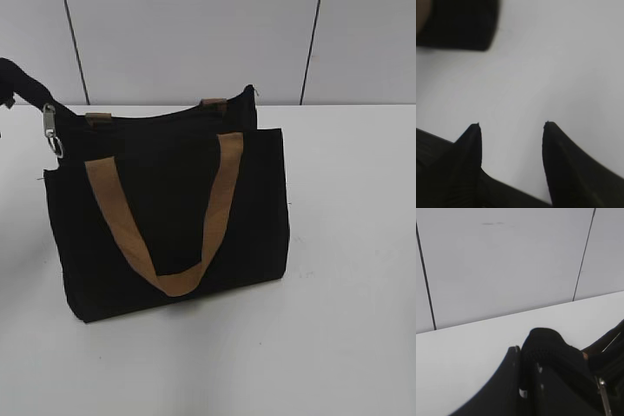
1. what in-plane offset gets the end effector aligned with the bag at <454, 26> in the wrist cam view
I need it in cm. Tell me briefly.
Needs 9.1 cm left and 3.3 cm up to point at the bag at <454, 26>.
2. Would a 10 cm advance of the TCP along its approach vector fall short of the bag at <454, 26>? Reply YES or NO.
YES.
